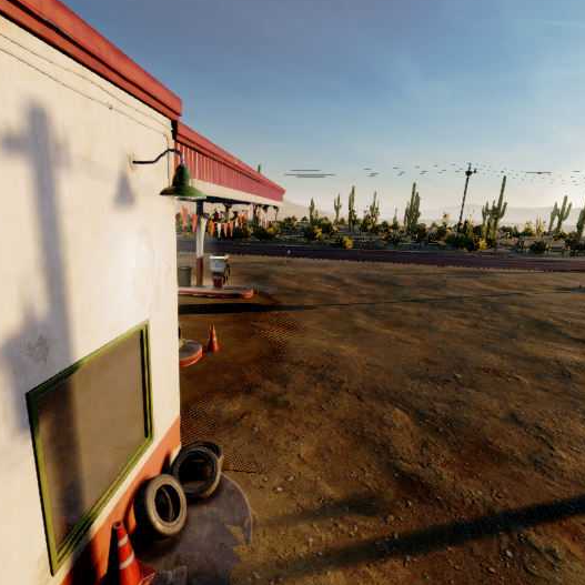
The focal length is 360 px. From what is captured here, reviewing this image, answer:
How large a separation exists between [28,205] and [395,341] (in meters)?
10.4

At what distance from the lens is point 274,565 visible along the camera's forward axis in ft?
12.6

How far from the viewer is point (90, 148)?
2862 millimetres

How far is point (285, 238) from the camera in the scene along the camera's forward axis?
41205mm

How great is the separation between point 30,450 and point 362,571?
3574mm

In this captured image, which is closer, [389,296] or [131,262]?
[131,262]

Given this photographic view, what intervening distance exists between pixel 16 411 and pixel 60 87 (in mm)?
2233

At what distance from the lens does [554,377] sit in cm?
906

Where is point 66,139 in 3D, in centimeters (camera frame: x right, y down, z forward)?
(-165, -111, 258)

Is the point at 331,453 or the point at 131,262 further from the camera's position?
the point at 331,453

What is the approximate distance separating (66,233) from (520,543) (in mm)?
5988

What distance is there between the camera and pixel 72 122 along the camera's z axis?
2644mm

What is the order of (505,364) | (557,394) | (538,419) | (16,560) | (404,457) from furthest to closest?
(505,364) > (557,394) > (538,419) > (404,457) > (16,560)

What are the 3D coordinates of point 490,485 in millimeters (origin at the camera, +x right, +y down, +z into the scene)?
(2967, 2910, 5306)

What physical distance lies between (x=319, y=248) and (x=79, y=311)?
3185 centimetres

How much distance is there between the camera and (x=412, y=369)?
9257mm

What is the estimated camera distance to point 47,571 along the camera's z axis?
8.65 feet

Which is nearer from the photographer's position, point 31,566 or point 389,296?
point 31,566

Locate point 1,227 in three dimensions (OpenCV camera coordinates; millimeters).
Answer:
(-1730, -387, 2094)

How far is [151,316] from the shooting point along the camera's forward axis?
4.13 m

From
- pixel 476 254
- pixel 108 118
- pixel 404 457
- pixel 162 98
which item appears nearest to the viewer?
pixel 108 118

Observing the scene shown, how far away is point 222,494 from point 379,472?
239 cm

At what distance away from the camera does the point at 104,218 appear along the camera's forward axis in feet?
10.2
